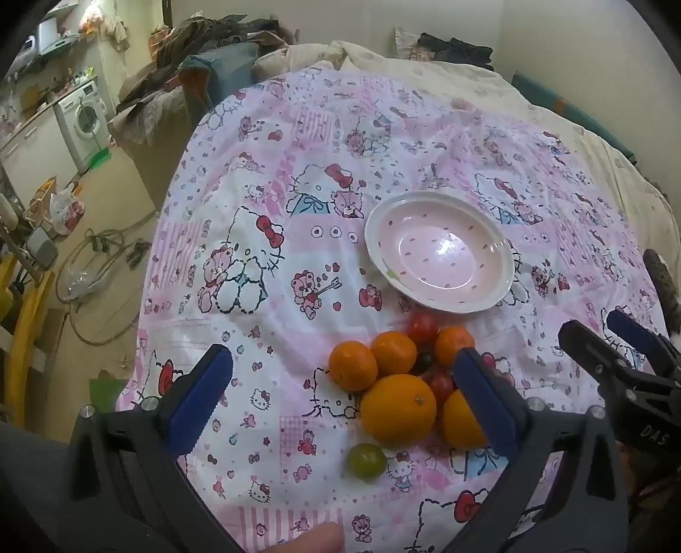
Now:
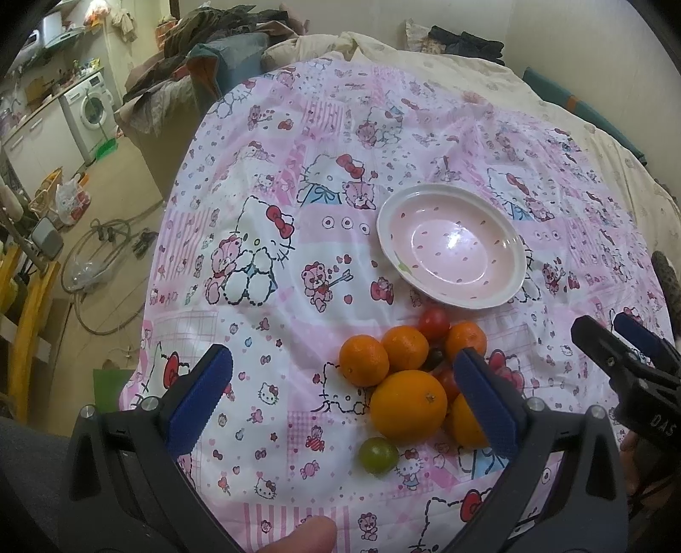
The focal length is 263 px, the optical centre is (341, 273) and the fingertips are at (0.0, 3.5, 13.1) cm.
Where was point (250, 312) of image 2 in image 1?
[241, 320]
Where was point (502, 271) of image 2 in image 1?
[490, 275]
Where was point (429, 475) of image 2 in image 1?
[422, 477]
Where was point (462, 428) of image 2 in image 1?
[455, 429]
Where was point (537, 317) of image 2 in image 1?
[526, 319]
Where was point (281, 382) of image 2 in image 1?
[273, 388]
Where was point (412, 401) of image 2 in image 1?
[403, 403]
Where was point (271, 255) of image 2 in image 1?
[261, 265]
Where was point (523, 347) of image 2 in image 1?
[513, 349]
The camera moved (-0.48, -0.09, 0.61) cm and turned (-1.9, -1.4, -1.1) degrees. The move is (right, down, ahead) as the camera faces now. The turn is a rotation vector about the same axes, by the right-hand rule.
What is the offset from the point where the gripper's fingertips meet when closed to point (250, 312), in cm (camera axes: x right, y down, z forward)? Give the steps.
Same point in image 1: (241, 320)
Lens distortion: small
Without the rotation = (241, 320) rotated by (1.9, 1.4, 1.1) degrees = (248, 309)
Disparity in y = 309 - 312 = -3 px, too small to triangulate
Depth ~ 22.6 cm
Right of the camera ~ -8.3 cm
Down from the camera ~ 3.5 cm
From the fingertips = (right, down, depth) - fingertips = (-8.3, 3.5, 22.6) - (0.0, 3.5, 13.1) = (-8.3, 0.0, 9.5) cm
Between the fingers? no
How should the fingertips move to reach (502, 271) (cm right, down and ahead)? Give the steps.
Same point in image 1: (490, 275)
Lens distortion: too large to triangulate
Depth ~ 28.8 cm
Right of the camera ~ 20.3 cm
Down from the camera ~ -0.3 cm
From the fingertips = (right, down, depth) - fingertips = (20.3, -0.3, 28.8) - (0.0, 3.5, 13.1) = (20.3, -3.8, 15.7) cm
Between the fingers? no
